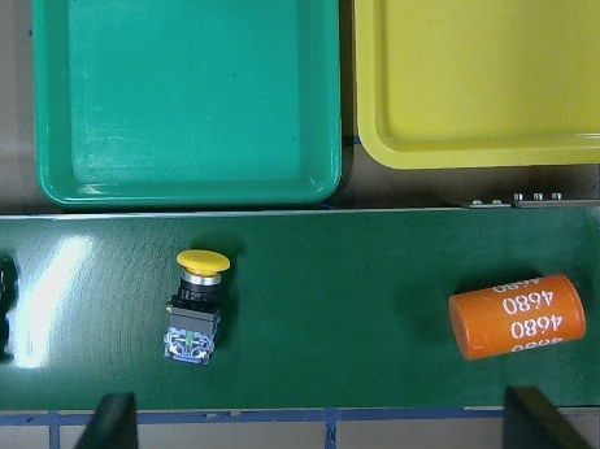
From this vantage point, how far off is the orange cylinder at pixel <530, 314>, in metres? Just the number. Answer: 0.432
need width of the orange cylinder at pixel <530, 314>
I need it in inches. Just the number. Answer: 1.9
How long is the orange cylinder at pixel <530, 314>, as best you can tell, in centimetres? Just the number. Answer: 9.2
